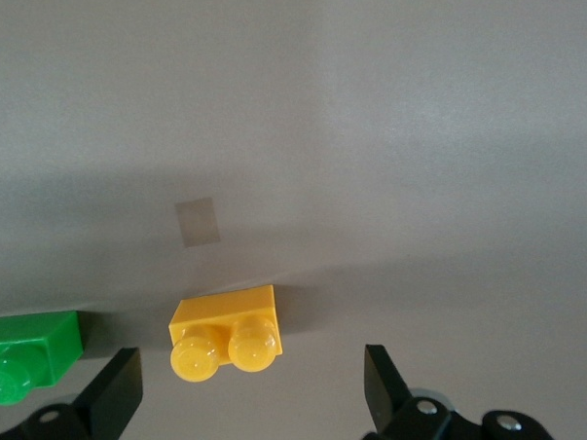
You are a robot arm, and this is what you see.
1. State the up/down offset of the green brick from the gripper's pointing line in the tool frame. (in meters)
down: 0.02 metres
2. How big is the sideways gap from the hand to the green brick, and which way (meters)?
left: 0.14 metres
3. left or right to line up w/ the yellow block?
left
4. how far in front of the tool tip is the green brick, along the approach
(in meters)
about 0.04 metres
